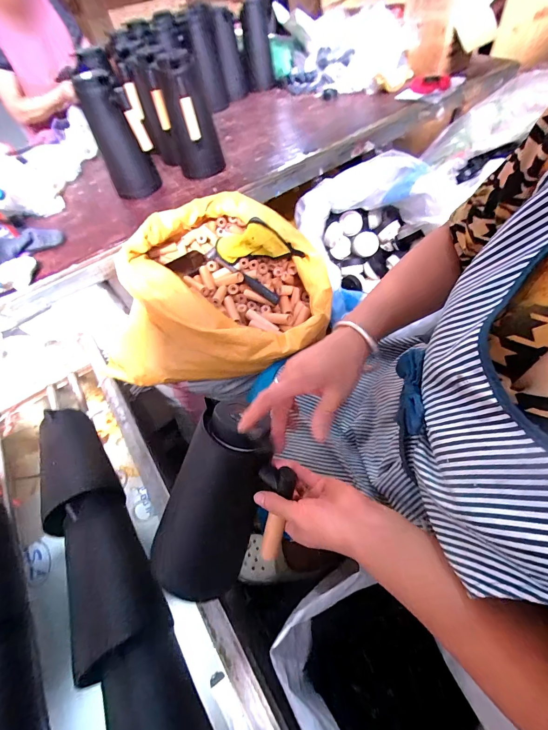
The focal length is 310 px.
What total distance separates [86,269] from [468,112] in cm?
128.9

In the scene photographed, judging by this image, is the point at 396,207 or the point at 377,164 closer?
the point at 377,164

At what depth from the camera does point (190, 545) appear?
0.44 m

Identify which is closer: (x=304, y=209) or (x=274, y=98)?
(x=304, y=209)

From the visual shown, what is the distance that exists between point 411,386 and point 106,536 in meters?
0.57

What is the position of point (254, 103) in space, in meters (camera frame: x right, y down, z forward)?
(-0.067, -0.893, 1.064)

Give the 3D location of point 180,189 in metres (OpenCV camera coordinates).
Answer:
(-0.259, -0.487, 0.863)

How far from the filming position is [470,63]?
105.0cm

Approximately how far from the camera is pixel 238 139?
98.0 cm

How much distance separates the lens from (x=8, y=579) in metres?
0.57

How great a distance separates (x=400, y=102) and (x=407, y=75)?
0.20m

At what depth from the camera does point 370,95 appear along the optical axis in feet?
3.28

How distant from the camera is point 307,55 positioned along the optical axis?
1.07 meters

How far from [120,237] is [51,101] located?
860 millimetres

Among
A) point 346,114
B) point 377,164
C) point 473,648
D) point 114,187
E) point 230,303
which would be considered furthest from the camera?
point 346,114

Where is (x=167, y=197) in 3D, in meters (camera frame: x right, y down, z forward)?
(-0.288, -0.451, 0.841)

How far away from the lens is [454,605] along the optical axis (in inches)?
10.27

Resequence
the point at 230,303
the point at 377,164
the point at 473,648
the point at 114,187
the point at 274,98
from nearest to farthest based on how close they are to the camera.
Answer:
the point at 473,648 < the point at 230,303 < the point at 377,164 < the point at 114,187 < the point at 274,98

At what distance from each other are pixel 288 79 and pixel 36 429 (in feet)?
4.57

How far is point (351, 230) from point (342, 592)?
2.959 feet

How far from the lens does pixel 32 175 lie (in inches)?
42.11

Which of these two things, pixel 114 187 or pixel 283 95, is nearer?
pixel 114 187

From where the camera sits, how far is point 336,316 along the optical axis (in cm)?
76.8
